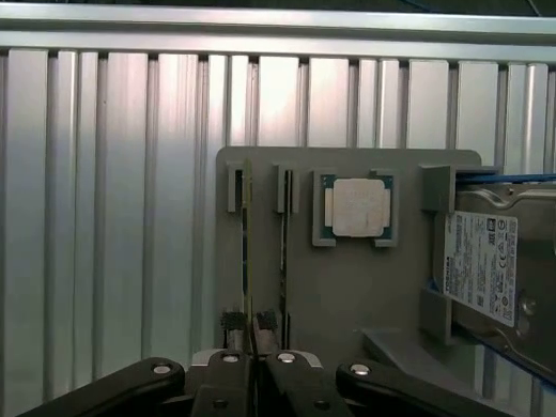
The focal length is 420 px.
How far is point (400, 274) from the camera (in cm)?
32.8
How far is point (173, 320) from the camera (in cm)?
33.7
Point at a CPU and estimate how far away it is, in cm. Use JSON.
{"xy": [355, 206], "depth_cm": 31.4}
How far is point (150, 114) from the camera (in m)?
0.338
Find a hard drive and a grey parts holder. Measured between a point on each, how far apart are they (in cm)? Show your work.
Hard drive: pixel (491, 265), depth ≈ 25.2 cm
Grey parts holder: pixel (346, 299), depth ≈ 32.9 cm
Difference in the image plane ≈ 7.5 cm
Depth difference = 32.9 − 25.2 = 7.7 cm
Straight-line distance = √(difference in the image plane² + depth difference²) = √(7.5² + 7.7²) = 10.7 cm
